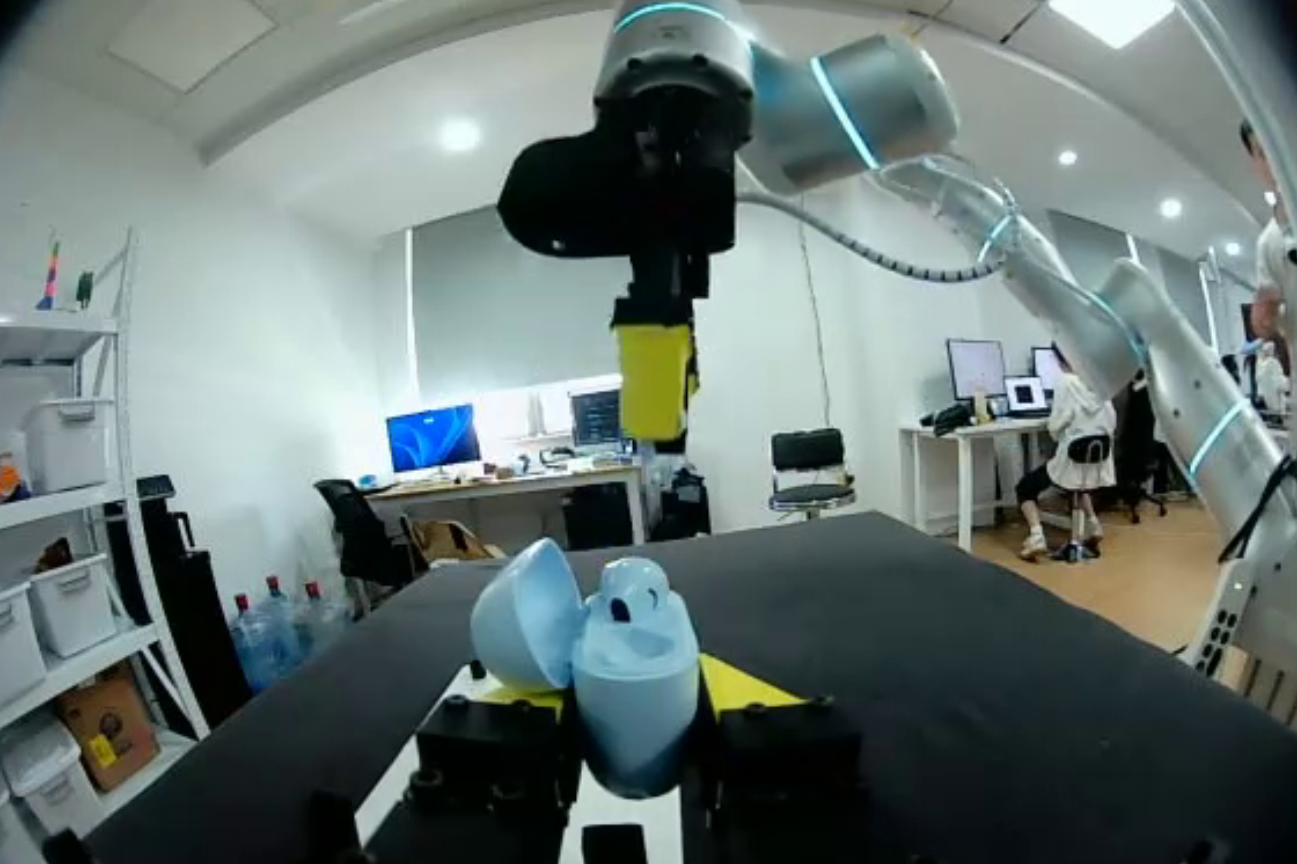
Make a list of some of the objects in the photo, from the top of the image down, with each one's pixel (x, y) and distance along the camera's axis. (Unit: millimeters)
- computer monitor: [1045, 360]; 2345 mm
- computer monitor: [976, 367]; 2260 mm
- laptop: [1027, 397]; 2261 mm
- computer monitor: [596, 415]; 2349 mm
- white desk: [964, 438]; 1973 mm
- computer monitor: [418, 441]; 2575 mm
- black office chair: [821, 450]; 1966 mm
- white desk: [408, 494]; 2148 mm
- black office chair: [369, 552]; 1924 mm

